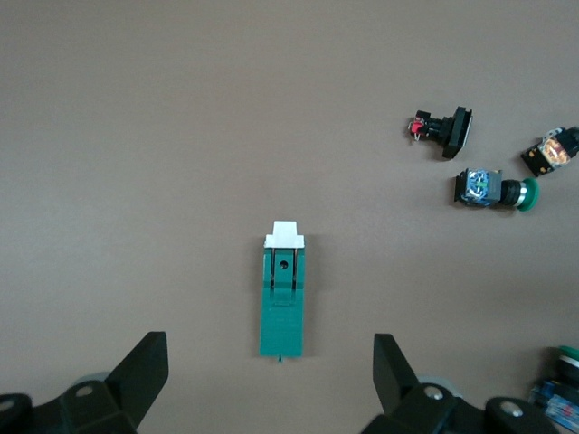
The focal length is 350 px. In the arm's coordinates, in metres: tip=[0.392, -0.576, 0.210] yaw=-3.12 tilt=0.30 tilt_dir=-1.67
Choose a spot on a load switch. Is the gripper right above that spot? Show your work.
Load switch: at (283, 298)
Where the gripper would land: (276, 322)
Gap right in the picture: about 0.008 m
Gap up in the picture: about 0.024 m
Picture right, in the arm's axes = (cos(yaw), sin(yaw)) = (cos(-3.12), sin(-3.12)) = (-1.000, -0.022)
Picture up, in the arm's axes = (-sin(yaw), cos(yaw)) = (0.022, -1.000)
Move = gap right * picture right + gap up * picture up = 0.008 * (-1.000, -0.022) + 0.024 * (0.022, -1.000) = (-0.007, -0.024) m
Goal = tip + move = (0.392, -0.576) + (-0.007, -0.024) = (0.385, -0.600) m
Length of the move = sqrt((-0.007)^2 + (-0.024)^2) = 0.025 m
Lined up (within 0.02 m)? 0.025 >= 0.02, so no
